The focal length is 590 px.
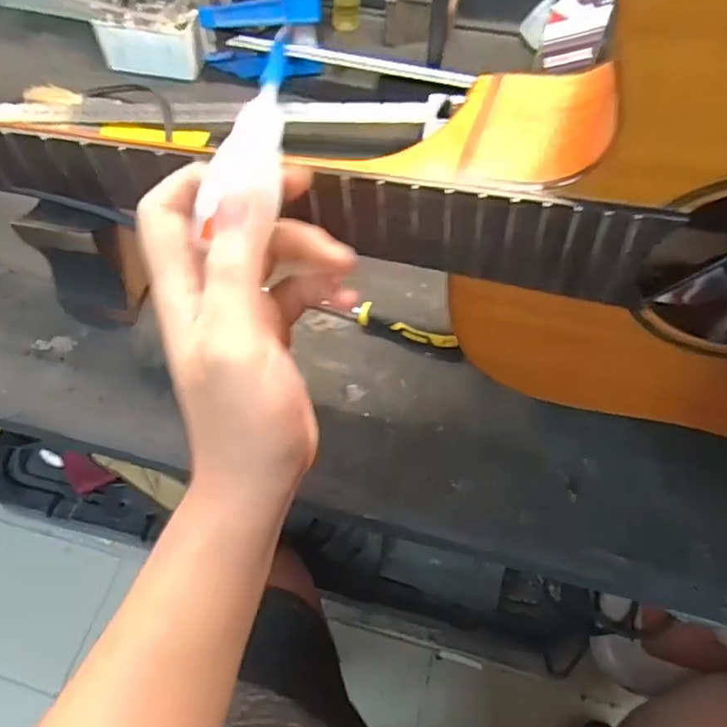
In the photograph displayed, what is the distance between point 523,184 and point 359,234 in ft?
0.307

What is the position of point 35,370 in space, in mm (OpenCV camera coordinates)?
(-251, 6, 441)

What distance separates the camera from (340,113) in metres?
0.574

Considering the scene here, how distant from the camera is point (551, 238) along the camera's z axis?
0.962 feet

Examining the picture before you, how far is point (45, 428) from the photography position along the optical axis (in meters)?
0.431

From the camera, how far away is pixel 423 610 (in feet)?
2.336

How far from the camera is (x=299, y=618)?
1.855 ft

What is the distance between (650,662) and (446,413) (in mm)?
462

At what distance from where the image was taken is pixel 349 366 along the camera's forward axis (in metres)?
0.450

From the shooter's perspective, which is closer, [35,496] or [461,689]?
[35,496]

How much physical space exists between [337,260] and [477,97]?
4.82 inches

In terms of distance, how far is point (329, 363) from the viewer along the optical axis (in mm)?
451

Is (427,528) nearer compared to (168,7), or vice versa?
(427,528)

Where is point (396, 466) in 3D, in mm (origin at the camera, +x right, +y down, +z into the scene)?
(23, 71, 406)

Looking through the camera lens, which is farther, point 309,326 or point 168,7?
point 168,7

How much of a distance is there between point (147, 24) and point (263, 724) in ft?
2.203

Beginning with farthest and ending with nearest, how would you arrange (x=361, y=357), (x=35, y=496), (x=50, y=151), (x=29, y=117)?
(x=35, y=496) → (x=29, y=117) → (x=361, y=357) → (x=50, y=151)

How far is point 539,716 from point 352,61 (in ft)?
3.307

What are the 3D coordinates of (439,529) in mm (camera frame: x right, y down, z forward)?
(51, 112, 396)

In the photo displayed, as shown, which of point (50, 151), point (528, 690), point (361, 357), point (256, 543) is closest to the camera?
point (256, 543)

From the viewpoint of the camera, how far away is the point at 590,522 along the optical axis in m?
0.401

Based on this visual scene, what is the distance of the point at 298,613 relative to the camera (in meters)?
0.568

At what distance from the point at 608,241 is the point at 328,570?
554mm
